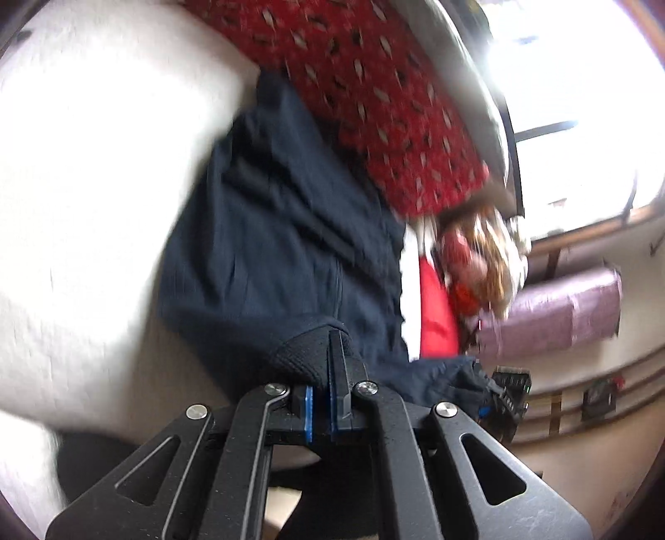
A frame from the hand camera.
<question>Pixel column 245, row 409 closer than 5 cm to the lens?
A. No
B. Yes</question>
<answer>A</answer>
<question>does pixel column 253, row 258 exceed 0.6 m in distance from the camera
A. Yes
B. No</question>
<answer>B</answer>
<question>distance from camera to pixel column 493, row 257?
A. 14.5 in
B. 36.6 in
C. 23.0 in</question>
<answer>B</answer>
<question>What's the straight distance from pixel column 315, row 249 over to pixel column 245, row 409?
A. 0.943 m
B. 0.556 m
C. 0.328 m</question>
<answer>C</answer>
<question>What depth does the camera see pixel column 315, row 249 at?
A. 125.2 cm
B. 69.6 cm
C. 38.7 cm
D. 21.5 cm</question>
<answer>C</answer>
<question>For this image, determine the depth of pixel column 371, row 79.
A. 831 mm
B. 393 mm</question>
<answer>B</answer>
